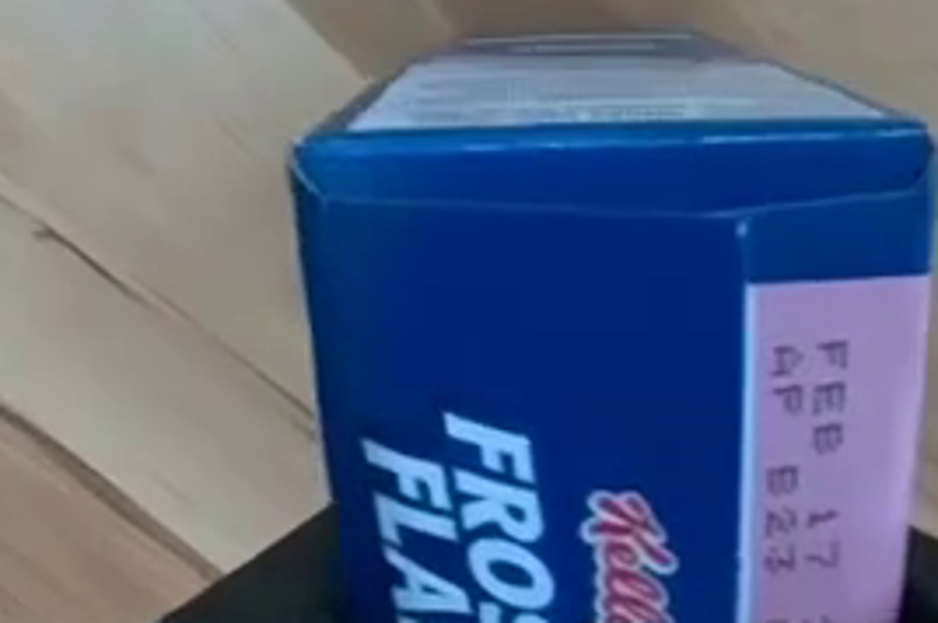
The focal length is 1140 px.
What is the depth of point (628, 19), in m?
0.187
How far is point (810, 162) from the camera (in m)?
0.068
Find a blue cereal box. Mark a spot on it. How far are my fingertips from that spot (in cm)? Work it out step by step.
Where the fingertips would meet: pixel (611, 541), depth ≈ 10.9 cm
Blue cereal box: pixel (624, 218), depth ≈ 6.9 cm
Forward = object depth - fingertip depth = 6.9 - 10.9 = -4.0 cm
Right of the fingertips ≈ -0.3 cm
Down from the fingertips ≈ -2.6 cm
Straight-line distance = √(forward² + right² + down²) = √((-4.0)² + (-0.3)² + (-2.6)²) = 4.8 cm
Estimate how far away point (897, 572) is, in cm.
7.9
